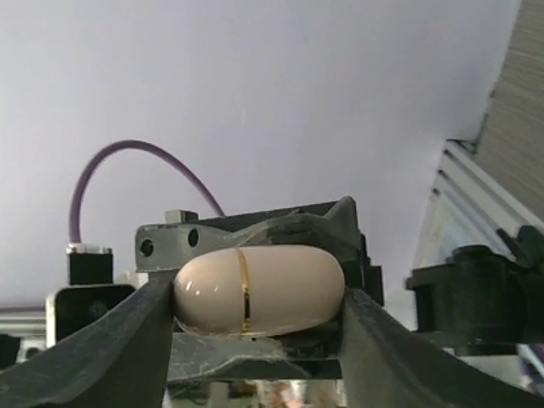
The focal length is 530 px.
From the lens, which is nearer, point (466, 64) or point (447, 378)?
point (447, 378)

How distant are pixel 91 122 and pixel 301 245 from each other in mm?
574

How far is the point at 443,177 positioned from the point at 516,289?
0.329 m

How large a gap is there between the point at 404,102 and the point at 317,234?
59.0cm

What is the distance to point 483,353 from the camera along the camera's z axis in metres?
0.417

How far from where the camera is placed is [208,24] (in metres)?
0.621

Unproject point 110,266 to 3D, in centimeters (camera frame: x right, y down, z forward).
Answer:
(-8.3, 3.2, 27.0)

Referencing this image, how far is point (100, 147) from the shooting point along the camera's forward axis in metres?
0.673

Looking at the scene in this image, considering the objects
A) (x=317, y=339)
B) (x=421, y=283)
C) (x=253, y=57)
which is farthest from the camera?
(x=253, y=57)

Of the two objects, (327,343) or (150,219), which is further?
(150,219)

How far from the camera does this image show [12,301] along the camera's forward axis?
766 mm

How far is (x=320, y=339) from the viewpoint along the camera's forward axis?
0.452ft

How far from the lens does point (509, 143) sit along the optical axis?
1.922 ft

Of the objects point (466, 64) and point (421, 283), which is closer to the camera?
point (421, 283)

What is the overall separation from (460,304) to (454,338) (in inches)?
1.07

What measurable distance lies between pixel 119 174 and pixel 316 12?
319mm

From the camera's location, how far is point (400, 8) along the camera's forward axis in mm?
639

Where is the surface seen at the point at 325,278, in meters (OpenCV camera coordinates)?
(0.013, 0.018, 0.128)

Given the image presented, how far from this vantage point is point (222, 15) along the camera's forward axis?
0.619m

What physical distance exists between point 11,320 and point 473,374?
0.795m

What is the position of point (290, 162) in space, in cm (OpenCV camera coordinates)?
(2.5, -5.4, 71.6)

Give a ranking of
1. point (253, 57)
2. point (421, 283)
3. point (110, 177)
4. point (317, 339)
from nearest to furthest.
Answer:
point (317, 339)
point (421, 283)
point (253, 57)
point (110, 177)

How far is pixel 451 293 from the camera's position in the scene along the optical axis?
42.2 cm
